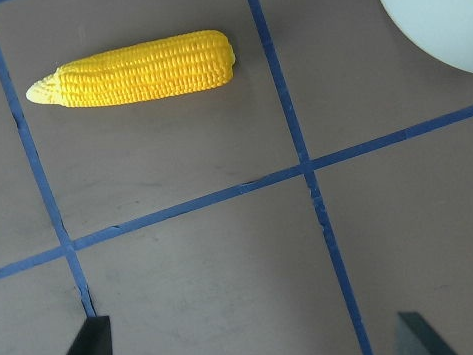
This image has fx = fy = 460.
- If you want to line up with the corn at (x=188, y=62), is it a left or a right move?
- Left
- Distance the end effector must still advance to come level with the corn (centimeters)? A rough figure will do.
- Around 23 cm
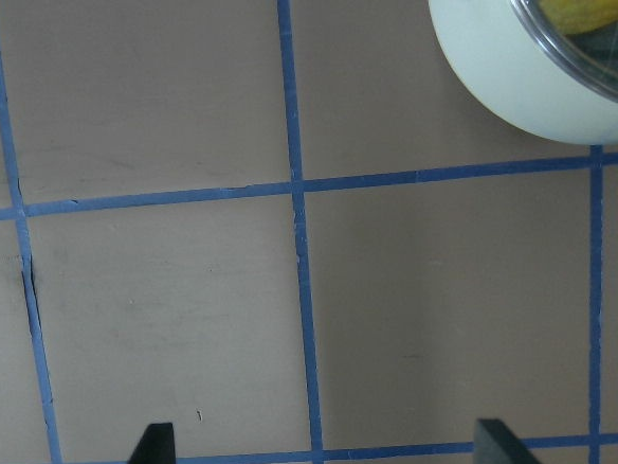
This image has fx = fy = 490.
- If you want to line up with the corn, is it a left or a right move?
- Right
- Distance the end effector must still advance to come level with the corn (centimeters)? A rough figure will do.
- Around 17 cm
